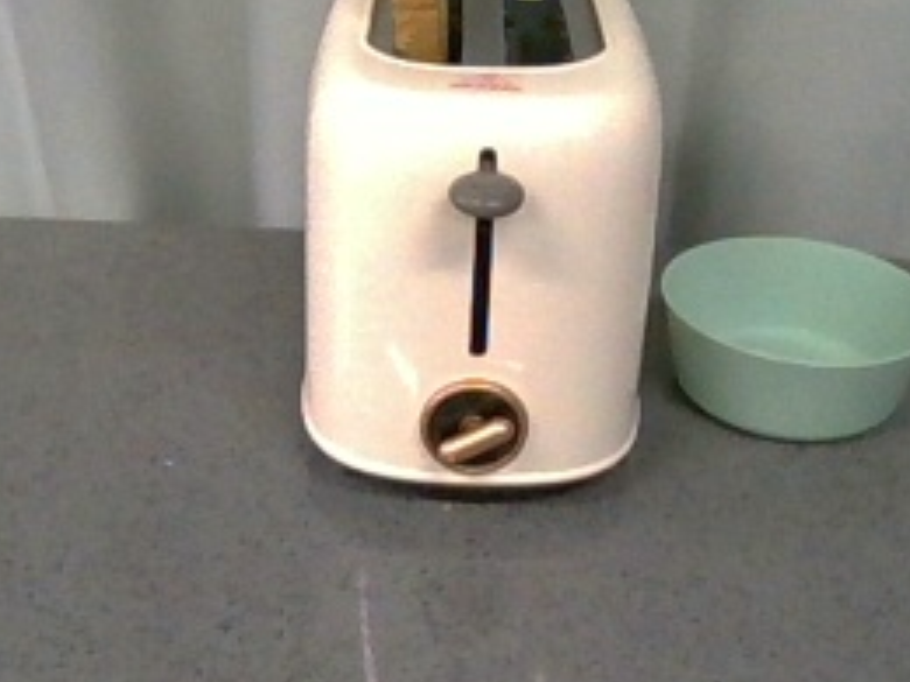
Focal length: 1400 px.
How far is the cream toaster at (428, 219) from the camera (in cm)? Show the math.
True size ≈ 12.5 cm
Edges: (305, 217), (652, 223)
Size in pixels = √((652 - 305)² + (223 - 217)²) = 347 px
Depth = focal length · true size / size in pixels = 1400 · 12.5 / 347 = 50.4 cm
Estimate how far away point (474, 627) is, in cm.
49.1
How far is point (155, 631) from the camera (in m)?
0.487
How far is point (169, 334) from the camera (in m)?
0.682
